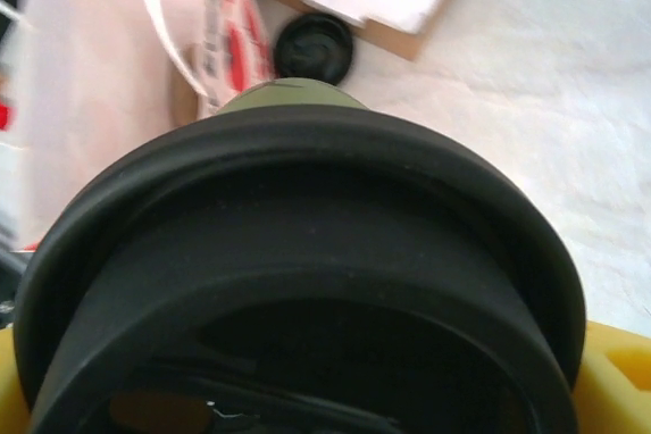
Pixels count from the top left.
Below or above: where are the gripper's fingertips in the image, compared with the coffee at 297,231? below
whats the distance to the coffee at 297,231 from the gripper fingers roughly 52 millimeters
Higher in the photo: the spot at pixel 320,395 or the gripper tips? the gripper tips
